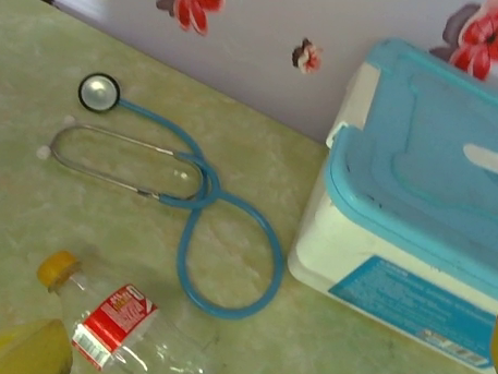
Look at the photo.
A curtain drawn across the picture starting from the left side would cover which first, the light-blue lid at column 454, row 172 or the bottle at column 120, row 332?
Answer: the bottle
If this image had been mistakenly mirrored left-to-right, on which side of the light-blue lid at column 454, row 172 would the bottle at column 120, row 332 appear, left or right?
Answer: right
